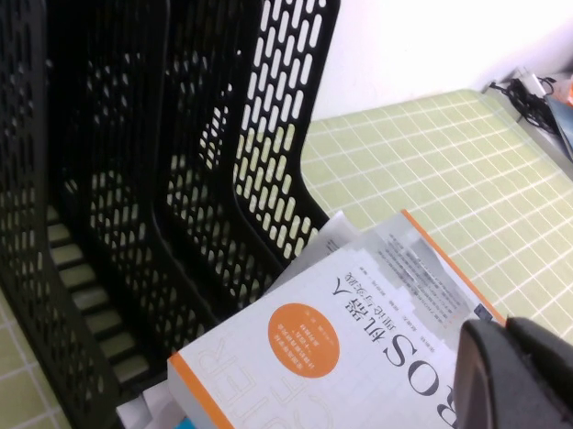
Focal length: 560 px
* **estimated 3D distance, the spot at 443,7 to the spot at 492,268:** 15.0 inches
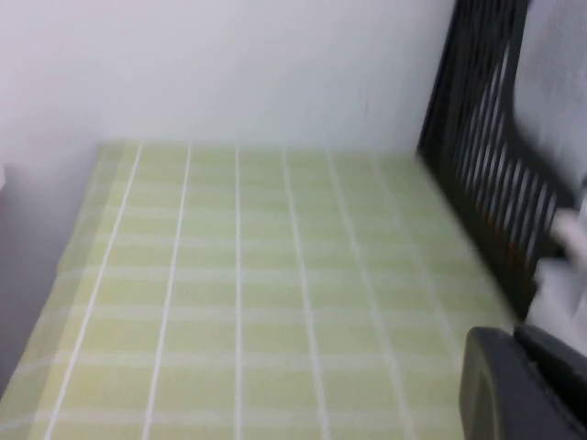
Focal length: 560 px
* **estimated 3D distance, the spot at 93,189 to the spot at 2,168:** 5.0 inches
